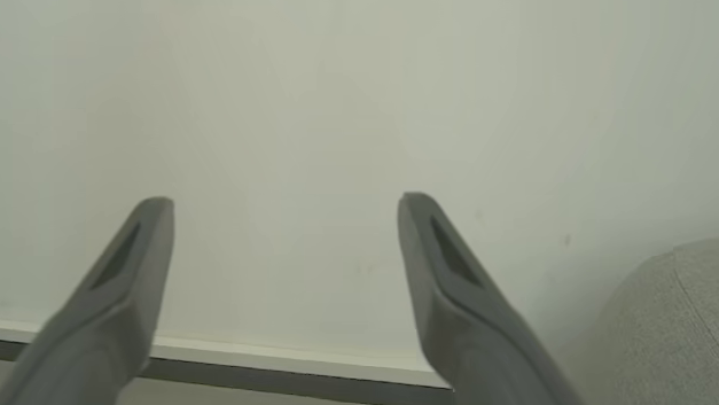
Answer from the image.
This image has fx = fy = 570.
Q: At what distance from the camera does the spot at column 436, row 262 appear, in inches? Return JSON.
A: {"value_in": 3.8}
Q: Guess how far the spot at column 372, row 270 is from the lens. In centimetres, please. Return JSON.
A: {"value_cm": 60.0}
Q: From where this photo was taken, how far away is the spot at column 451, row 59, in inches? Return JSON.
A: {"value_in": 19.4}
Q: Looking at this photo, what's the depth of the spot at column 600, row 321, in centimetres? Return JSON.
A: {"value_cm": 47.5}
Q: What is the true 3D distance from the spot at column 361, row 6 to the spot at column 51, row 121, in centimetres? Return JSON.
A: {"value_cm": 34.2}
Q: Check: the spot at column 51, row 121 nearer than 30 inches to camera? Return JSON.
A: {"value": true}
